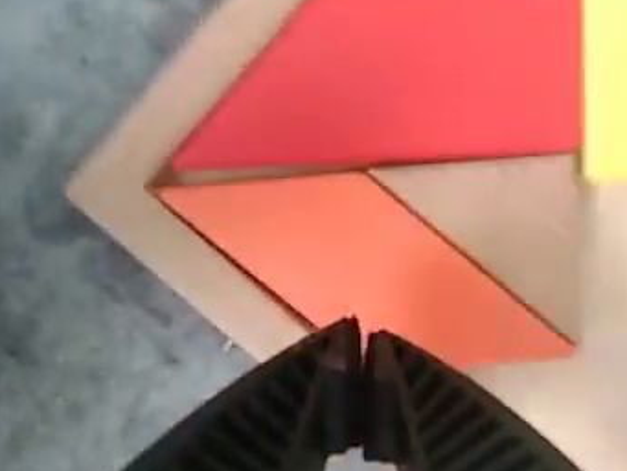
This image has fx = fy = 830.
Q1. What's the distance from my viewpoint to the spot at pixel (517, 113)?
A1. 13.1 cm.

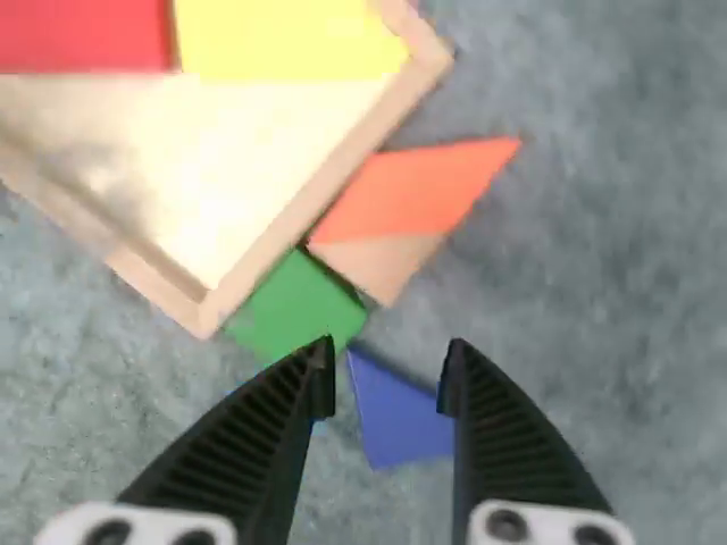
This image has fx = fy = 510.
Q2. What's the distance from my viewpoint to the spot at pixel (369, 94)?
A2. 15.8 cm.

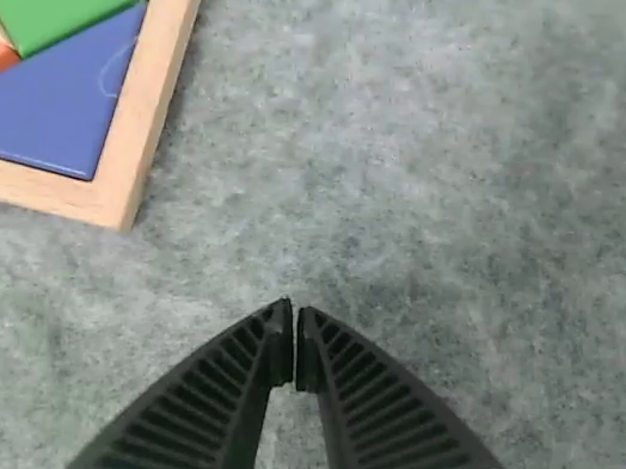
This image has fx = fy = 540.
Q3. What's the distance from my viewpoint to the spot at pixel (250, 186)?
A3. 14.3 cm.

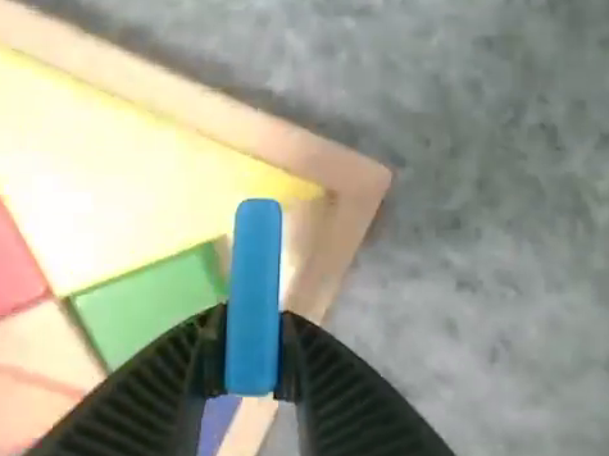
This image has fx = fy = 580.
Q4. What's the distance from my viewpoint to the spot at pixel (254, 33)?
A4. 12.9 cm.

